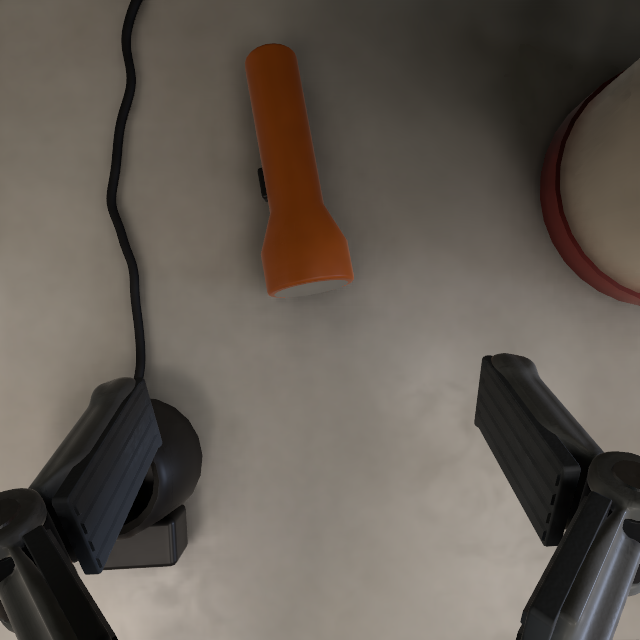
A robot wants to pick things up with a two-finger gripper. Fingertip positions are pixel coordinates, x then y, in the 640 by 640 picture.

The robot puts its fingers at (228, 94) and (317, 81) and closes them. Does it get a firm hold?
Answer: No

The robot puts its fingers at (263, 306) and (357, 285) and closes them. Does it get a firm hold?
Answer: No

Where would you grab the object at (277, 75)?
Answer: [[244, 185], [334, 169]]

